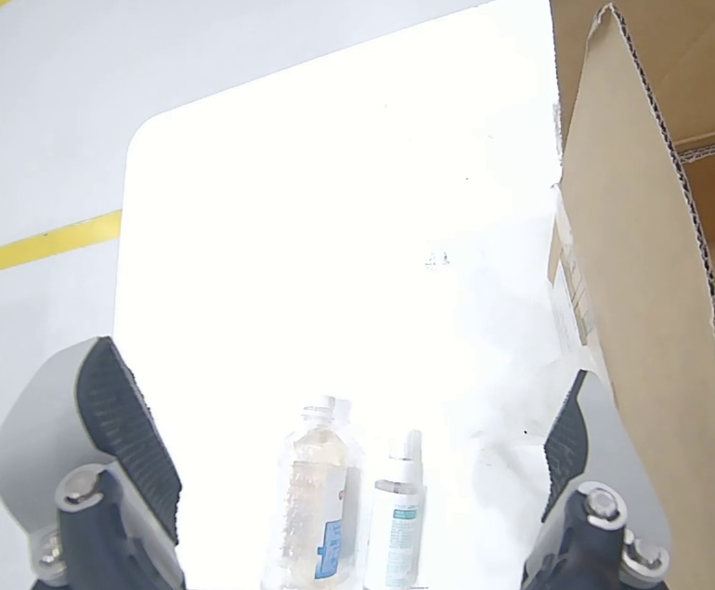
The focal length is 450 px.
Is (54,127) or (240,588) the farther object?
(54,127)

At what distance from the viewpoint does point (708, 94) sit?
22.5cm

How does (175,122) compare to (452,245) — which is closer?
(452,245)

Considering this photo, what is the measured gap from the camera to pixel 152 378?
496 millimetres

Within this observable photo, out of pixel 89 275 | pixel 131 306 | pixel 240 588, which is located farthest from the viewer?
pixel 89 275

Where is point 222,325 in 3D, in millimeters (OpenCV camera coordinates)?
(-146, 33, 477)

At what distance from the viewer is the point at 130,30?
159.2cm

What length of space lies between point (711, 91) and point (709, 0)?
4.2cm

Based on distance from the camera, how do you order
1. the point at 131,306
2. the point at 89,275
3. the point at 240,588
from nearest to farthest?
the point at 240,588, the point at 131,306, the point at 89,275

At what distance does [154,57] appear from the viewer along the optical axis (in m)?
1.521

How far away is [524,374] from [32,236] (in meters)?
1.771

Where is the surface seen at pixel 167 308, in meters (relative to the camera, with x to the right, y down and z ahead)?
(-0.219, 0.016, 0.507)

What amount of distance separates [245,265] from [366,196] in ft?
0.477

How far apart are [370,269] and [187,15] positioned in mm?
1510

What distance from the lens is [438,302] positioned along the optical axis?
39.7cm

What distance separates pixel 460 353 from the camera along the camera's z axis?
0.381 meters

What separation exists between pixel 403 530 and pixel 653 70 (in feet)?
1.131

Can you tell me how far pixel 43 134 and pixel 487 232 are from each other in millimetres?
1863

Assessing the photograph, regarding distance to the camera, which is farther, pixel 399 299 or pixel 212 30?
pixel 212 30

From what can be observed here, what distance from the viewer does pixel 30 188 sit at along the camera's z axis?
1604 mm

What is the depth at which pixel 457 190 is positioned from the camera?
1.359ft

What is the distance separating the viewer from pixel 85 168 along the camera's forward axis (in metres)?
1.520

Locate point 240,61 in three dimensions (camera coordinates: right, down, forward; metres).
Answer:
(-0.348, -0.692, 1.386)
